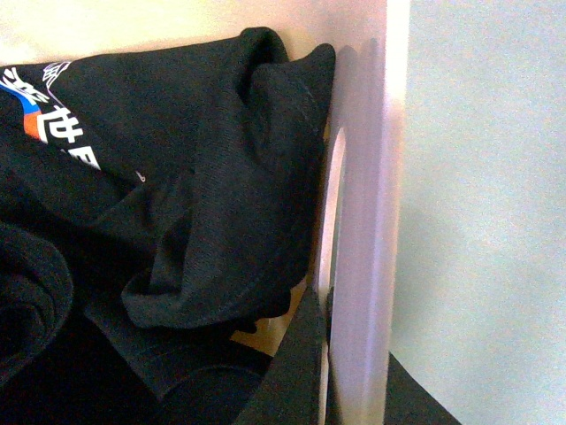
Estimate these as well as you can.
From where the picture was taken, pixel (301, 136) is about 12 cm away.
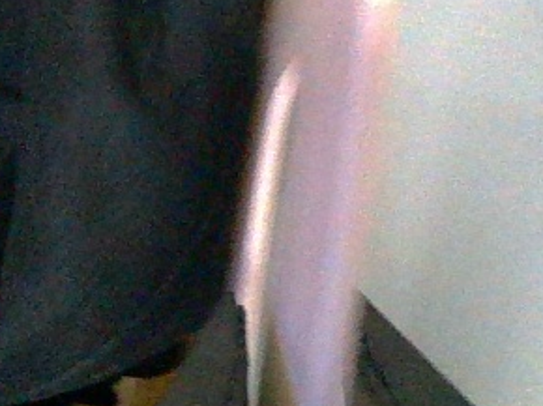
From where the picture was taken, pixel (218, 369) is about 8 cm away.
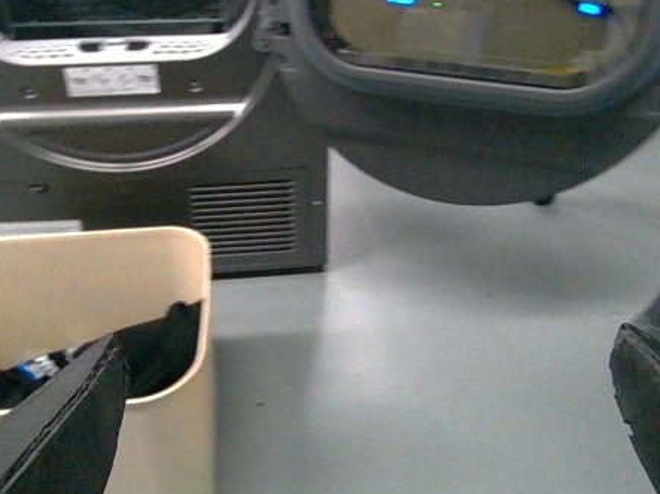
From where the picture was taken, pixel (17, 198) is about 87 cm away.
